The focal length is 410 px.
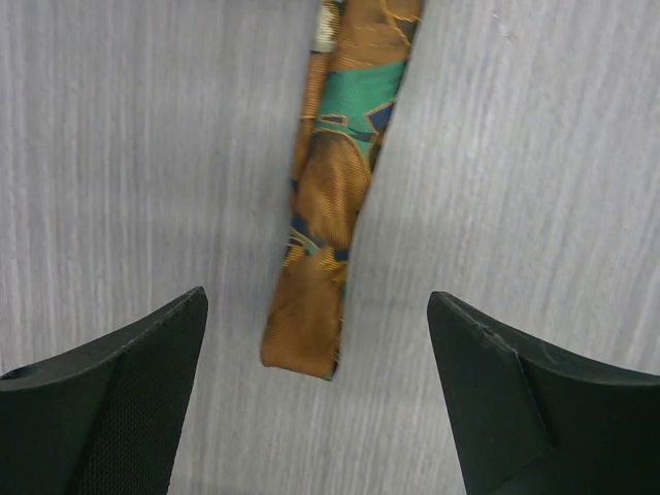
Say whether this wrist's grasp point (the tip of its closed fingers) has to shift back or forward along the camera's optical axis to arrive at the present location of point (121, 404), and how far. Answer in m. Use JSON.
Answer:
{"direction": "back", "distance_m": 0.064}

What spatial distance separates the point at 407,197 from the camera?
0.178 meters

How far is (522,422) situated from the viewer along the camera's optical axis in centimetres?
8.3

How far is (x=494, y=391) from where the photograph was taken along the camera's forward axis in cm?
9.6

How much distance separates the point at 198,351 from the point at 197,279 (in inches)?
2.31

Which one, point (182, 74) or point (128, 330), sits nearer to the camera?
point (128, 330)

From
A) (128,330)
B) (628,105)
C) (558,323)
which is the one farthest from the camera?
(558,323)

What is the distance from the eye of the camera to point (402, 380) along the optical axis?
196 mm

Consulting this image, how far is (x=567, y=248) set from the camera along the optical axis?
0.178 metres

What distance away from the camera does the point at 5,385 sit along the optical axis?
66 millimetres

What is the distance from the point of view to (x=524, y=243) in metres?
0.179

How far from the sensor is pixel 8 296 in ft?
0.658

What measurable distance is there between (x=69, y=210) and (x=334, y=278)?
13.2cm

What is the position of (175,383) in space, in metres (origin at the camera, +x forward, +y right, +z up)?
(0.117, -0.045, -0.039)

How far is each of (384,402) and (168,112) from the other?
0.168 m

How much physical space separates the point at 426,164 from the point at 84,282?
172 mm

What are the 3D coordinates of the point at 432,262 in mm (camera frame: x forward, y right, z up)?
(183, 46, -6)

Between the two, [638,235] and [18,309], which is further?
[18,309]

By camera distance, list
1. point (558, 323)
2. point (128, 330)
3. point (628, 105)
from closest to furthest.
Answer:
1. point (128, 330)
2. point (628, 105)
3. point (558, 323)

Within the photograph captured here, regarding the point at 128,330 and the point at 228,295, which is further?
the point at 228,295

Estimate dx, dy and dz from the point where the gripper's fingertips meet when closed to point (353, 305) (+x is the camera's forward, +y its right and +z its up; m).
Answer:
(0.040, 0.014, -0.008)

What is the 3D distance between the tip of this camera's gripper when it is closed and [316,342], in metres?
0.022

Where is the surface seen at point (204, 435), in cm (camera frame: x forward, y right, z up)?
(20.9, -6.6, -9.7)

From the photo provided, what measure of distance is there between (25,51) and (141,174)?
0.072 metres

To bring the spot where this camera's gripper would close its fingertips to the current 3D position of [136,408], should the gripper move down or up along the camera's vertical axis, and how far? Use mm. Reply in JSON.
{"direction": "down", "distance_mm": 18}

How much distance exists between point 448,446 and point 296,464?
78 mm

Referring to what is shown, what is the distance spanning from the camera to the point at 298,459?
0.684 feet
